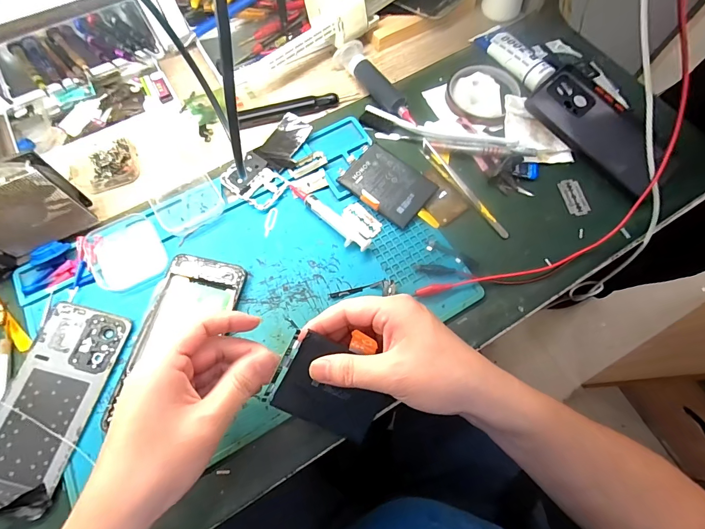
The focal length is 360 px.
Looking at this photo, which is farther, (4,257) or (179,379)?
(4,257)

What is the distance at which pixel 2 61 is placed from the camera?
0.43 meters

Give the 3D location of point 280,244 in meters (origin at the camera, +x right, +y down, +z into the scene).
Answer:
(-0.072, -0.020, 0.358)

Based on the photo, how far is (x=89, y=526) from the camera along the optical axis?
181 millimetres

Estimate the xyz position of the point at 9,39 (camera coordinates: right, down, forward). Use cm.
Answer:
(-42.0, -27.5, 43.8)

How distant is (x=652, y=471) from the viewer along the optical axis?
0.26 meters

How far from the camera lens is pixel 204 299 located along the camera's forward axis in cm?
33.2

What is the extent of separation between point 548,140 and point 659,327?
96.2 cm

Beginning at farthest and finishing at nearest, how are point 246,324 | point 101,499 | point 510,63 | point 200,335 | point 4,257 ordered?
1. point 510,63
2. point 4,257
3. point 246,324
4. point 200,335
5. point 101,499

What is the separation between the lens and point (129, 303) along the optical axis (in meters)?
0.34

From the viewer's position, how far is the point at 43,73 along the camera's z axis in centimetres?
42.0

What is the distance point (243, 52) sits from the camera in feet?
1.49

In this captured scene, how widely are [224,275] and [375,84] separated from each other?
27.4 cm

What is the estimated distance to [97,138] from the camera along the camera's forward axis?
0.41m

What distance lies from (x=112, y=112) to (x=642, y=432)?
4.629ft

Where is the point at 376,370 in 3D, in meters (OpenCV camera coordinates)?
(0.016, 0.071, 0.240)

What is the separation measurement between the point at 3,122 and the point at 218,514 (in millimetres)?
480

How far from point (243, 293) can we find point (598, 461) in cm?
30.9

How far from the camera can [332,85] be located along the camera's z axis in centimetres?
44.0

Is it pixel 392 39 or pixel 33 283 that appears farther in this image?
pixel 392 39

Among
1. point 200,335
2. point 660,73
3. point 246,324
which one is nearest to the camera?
point 200,335

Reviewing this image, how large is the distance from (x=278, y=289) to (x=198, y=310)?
0.242ft
